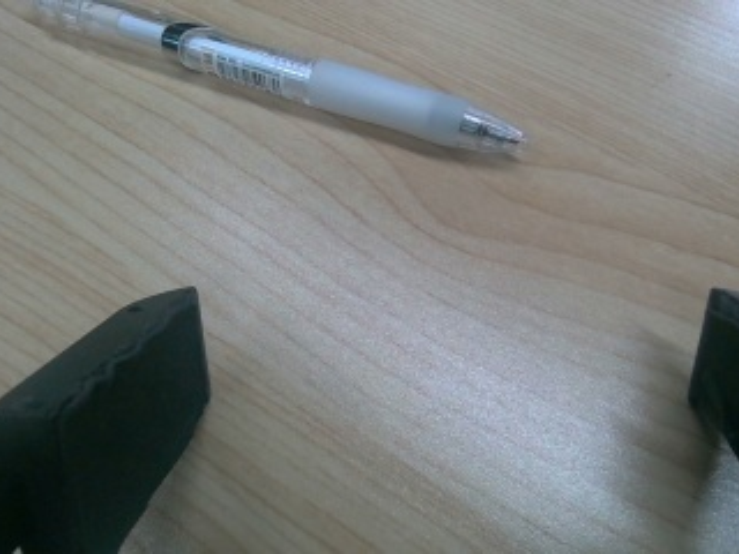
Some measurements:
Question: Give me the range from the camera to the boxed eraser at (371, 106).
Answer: no boxed eraser visible

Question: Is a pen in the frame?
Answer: yes

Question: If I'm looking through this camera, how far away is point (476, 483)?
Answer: 89 millimeters

